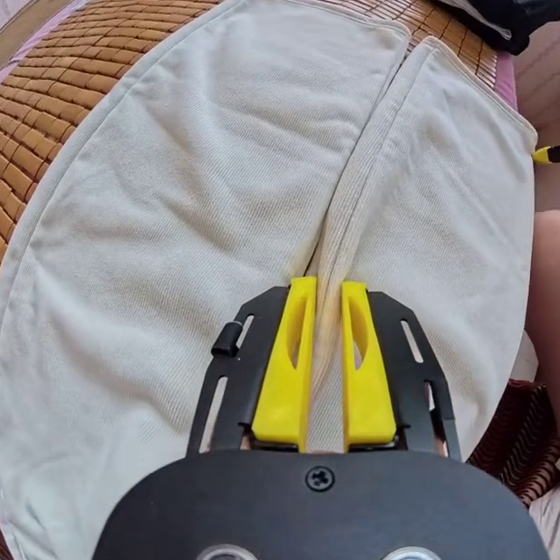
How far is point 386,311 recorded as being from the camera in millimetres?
95

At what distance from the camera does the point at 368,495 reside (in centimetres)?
4.0

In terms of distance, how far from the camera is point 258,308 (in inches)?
4.12

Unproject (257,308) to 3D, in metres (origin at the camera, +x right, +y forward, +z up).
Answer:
(-0.009, 0.105, -0.012)

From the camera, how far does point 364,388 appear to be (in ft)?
0.23

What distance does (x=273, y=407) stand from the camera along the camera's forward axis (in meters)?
0.07

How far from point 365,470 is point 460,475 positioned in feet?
0.07

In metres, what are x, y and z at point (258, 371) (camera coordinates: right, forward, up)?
(-0.007, 0.079, -0.029)

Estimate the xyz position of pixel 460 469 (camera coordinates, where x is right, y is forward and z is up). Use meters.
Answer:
(0.039, 0.039, -0.045)

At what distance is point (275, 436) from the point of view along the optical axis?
0.06 m

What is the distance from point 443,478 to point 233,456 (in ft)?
0.16

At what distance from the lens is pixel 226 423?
0.07m

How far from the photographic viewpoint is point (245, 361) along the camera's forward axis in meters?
0.08

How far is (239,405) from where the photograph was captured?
0.07 meters

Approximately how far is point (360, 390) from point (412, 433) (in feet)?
0.07

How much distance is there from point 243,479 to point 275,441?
16mm
